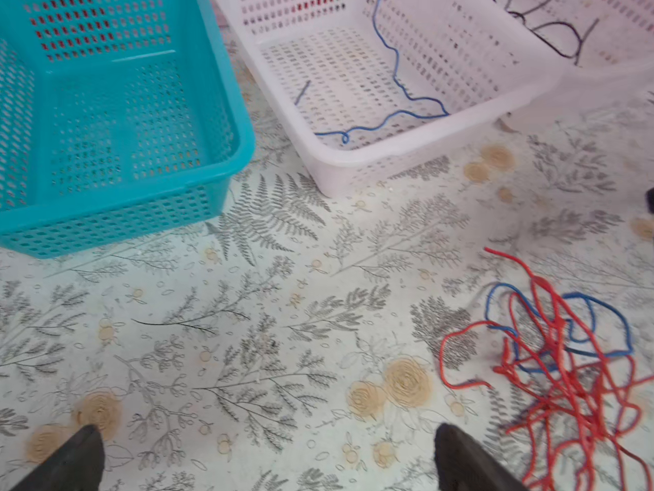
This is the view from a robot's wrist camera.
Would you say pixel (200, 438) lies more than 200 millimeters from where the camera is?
Yep
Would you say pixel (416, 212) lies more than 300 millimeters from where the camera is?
Yep
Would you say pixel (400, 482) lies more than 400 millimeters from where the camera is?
Nope
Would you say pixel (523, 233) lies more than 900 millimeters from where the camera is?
Nope
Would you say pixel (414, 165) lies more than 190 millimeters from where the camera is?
Yep
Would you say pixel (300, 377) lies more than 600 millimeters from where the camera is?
Nope
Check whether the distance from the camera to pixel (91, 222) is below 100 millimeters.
Nope
